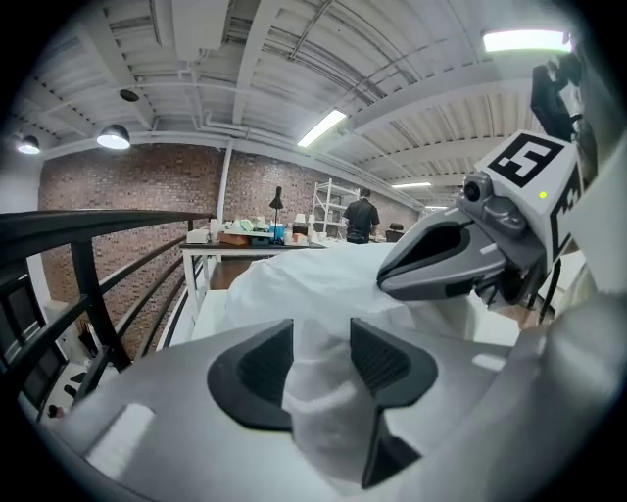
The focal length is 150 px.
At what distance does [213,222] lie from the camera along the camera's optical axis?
3.553ft

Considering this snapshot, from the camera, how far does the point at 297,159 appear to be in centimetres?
318.9

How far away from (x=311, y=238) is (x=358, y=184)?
3.518 meters

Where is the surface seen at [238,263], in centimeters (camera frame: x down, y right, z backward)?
(32.7, -159.1, -280.7)

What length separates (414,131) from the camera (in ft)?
6.734

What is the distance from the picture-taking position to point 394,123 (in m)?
1.988

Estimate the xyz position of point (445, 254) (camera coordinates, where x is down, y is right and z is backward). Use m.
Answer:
(0.006, 0.101, -0.094)

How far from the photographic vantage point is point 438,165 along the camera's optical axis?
2894 millimetres

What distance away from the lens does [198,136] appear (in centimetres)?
198.4

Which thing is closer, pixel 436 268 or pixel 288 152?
pixel 436 268

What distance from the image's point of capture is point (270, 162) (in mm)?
2981

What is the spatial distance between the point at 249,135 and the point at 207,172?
1.097 metres

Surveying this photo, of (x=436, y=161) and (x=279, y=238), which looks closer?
(x=279, y=238)

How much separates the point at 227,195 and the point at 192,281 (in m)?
2.387

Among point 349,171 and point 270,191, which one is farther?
point 349,171

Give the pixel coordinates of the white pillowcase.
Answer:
[293, 284]

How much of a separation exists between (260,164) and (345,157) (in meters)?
2.343

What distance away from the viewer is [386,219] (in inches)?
206.87
